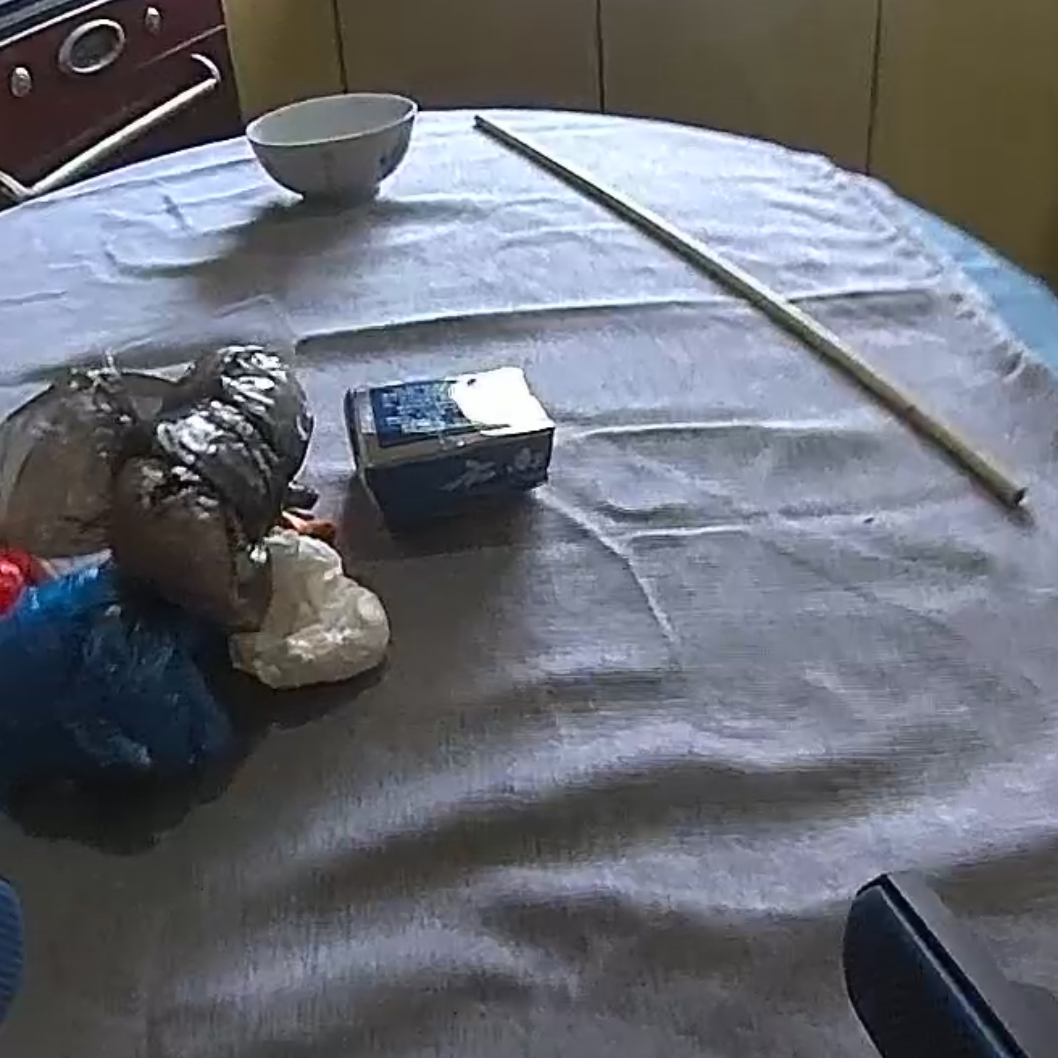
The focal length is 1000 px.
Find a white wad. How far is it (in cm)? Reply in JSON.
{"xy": [323, 633], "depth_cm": 30.9}
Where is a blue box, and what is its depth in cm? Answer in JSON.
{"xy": [452, 447], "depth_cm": 34.6}
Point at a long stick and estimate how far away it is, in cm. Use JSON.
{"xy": [755, 294], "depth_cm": 48.6}
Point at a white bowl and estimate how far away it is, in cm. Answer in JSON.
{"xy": [331, 144], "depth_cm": 58.5}
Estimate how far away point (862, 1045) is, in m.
0.211
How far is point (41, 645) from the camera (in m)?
0.271
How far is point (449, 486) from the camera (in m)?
0.362
